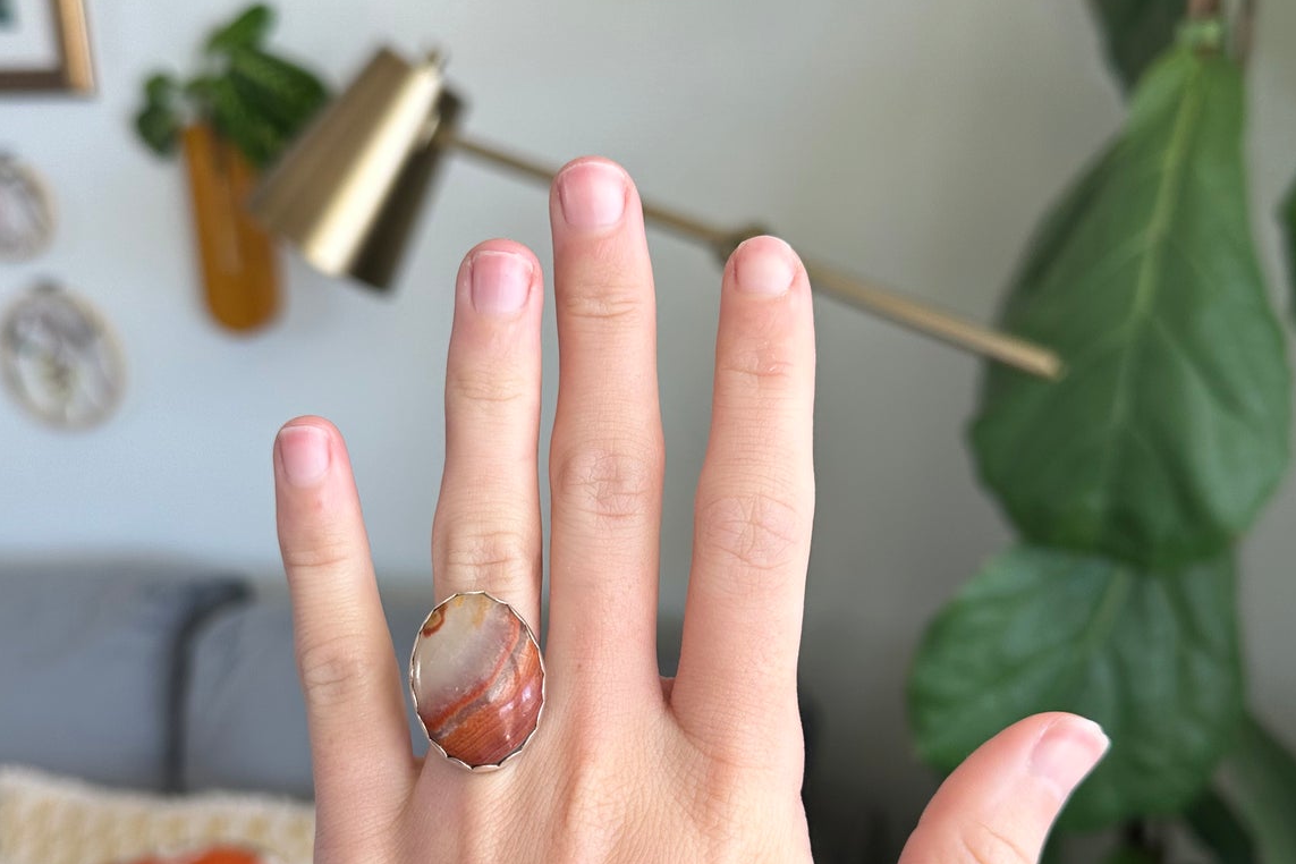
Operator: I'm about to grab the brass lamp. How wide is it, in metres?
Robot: About 0.12 m.
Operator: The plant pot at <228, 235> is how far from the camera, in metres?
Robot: About 1.39 m.
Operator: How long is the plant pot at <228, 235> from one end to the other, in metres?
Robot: About 0.19 m.
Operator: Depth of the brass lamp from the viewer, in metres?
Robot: About 1.06 m.
